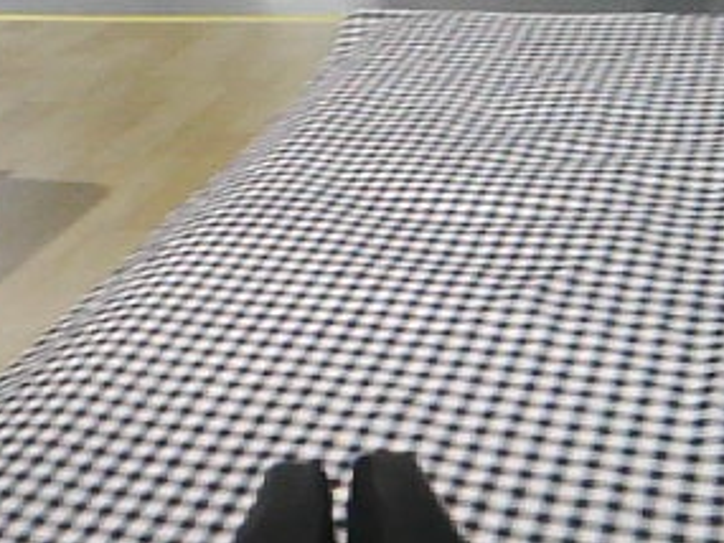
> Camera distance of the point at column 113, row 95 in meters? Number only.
3.125
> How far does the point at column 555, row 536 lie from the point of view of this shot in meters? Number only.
0.787
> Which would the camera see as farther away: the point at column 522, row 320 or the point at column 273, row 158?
point at column 273, row 158
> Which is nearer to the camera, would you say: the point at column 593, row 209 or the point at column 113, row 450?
point at column 113, row 450
